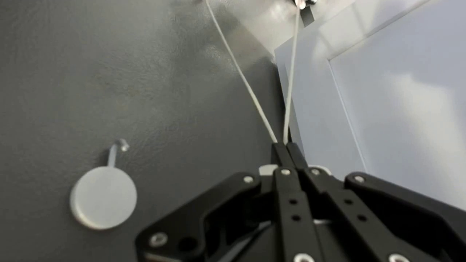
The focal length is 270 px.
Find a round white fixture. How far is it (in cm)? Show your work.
Location: (103, 198)
Edge pixels: (90, 170), (133, 211)
Size in the image = √((133 - 90)² + (211 - 170)²) = 59 px
Physical size ≈ 3.3 cm
Distance from the camera = focal length × physical size / size in the image = 270 × 3.3 / 59 = 15.1 cm
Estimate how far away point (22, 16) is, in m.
0.16
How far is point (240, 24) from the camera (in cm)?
40.8
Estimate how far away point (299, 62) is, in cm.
36.7
